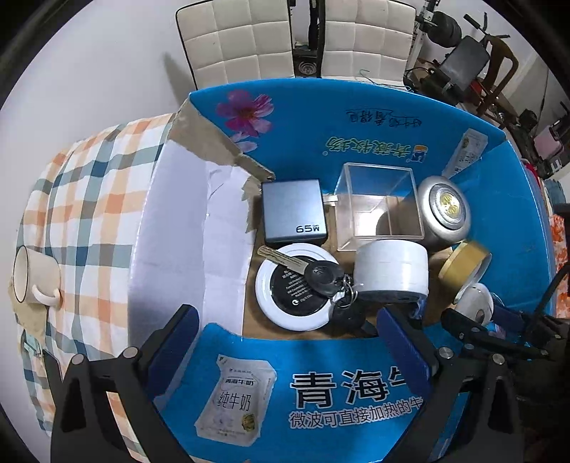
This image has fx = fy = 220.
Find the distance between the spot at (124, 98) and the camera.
449 millimeters
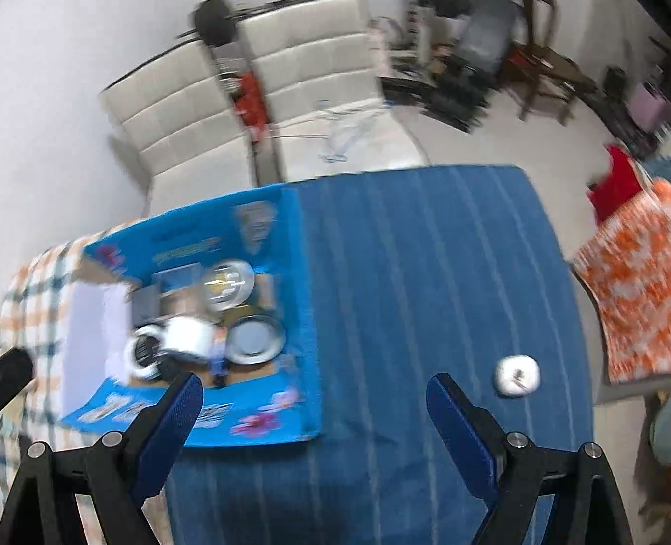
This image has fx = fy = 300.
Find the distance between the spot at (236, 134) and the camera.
944 millimeters
